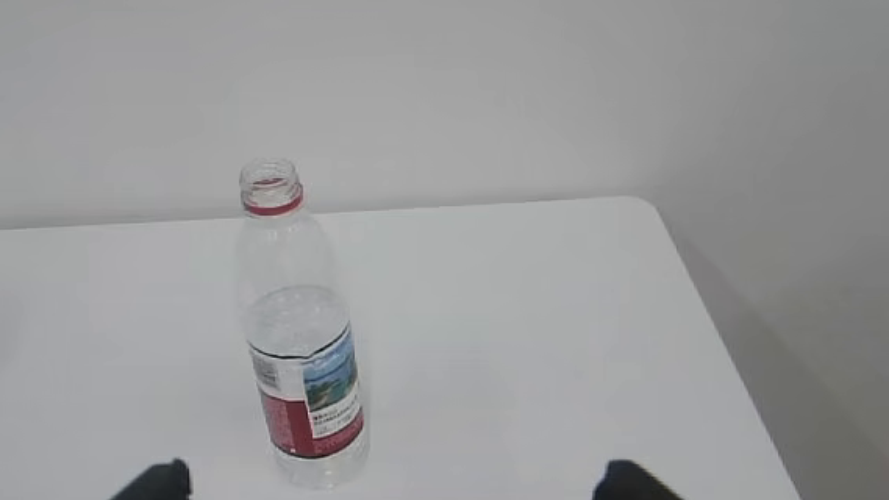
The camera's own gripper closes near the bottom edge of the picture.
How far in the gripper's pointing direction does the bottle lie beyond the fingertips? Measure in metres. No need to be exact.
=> Approx. 0.27 meters
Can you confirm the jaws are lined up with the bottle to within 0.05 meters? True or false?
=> False
